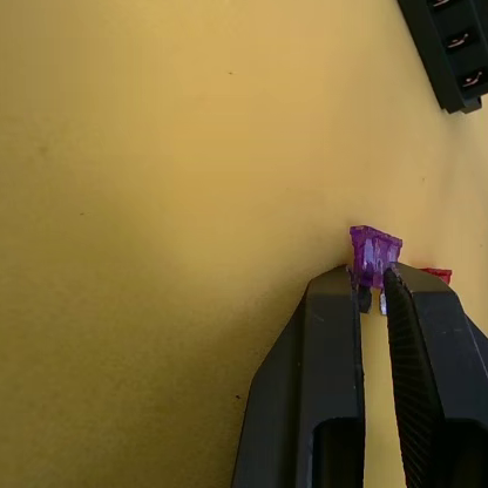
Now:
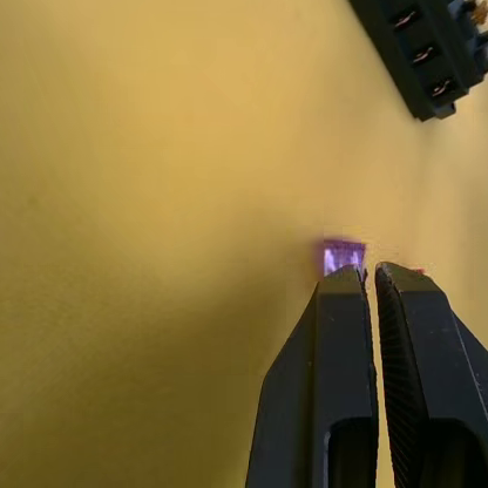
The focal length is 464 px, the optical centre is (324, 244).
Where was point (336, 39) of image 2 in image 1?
[372, 13]
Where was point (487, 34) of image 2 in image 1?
out of view
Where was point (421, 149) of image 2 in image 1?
[446, 143]
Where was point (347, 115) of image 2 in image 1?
[381, 98]
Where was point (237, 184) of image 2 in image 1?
[272, 164]
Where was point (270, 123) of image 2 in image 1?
[307, 98]
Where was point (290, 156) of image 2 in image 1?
[326, 137]
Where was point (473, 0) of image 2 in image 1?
out of view
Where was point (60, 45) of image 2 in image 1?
out of view
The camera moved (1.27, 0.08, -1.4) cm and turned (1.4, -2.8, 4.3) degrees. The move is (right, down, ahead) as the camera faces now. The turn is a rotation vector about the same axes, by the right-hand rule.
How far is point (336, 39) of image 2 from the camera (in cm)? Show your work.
Match in image 1: (372, 13)
Lens distortion: small
Corrected for the turn = (372, 13) rotated by (-1.4, 2.8, -4.3) degrees = (377, 22)
Disparity in x = 377 − 336 = 41 px
Pixels from centre = 377 − 324 = 53 px
Depth = (focal length × move right − pixels from centre × move ahead) / disparity = (464 × 1.27 − 53 × (-1.4)) / 41 = (589.28 − (-74.2)) / 41 = 663.48 / 41 = 16.2 cm
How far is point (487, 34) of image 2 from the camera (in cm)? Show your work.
Match in image 1: out of view, so can't triangulate
Depth ≈ 19.2 cm
